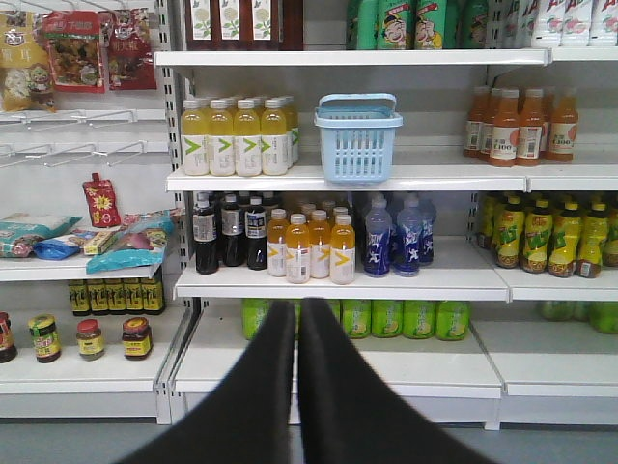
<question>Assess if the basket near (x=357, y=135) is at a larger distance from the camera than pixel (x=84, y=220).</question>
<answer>No.</answer>
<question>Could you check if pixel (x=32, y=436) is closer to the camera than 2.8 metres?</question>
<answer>Yes.</answer>
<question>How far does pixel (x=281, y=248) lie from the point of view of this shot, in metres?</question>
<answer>Approx. 1.276 metres.</answer>
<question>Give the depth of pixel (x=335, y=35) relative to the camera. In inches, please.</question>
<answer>Approx. 54.3 inches.</answer>
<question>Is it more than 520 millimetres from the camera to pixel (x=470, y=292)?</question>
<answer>Yes.</answer>
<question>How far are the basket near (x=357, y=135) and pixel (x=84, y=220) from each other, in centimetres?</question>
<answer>Approx. 98.7 centimetres.</answer>
